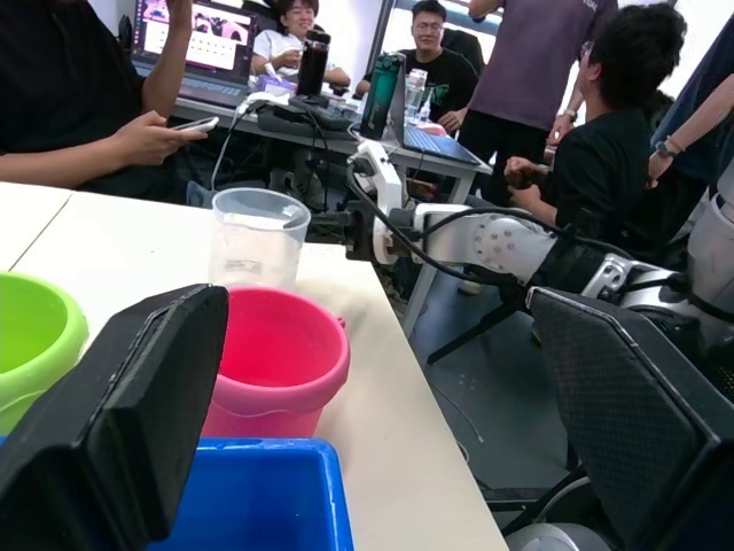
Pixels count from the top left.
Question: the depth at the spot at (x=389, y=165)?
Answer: 475 millimetres

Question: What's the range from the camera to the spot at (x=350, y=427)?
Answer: 386 millimetres

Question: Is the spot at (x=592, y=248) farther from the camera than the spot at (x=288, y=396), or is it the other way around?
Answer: the spot at (x=592, y=248)

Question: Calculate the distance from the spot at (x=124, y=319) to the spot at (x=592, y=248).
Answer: 390 millimetres

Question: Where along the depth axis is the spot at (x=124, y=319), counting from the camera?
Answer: 72 millimetres

